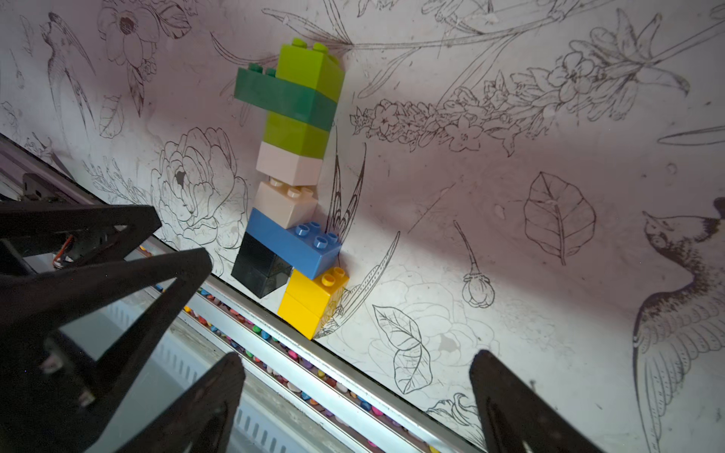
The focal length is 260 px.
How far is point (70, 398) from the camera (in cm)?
9.4
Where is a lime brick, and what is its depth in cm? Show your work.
Position in the image: (310, 68)
Endpoints: (280, 52), (343, 79)
Span in the image = sqrt((343 - 280)^2 + (79 - 52)^2) = 69 px
Physical span: about 4.3 cm
Distance from the camera = focal length * physical span / span in the image = 260 * 4.3 / 69 = 16.2 cm
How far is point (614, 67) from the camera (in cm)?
12.7
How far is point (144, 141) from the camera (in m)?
0.267
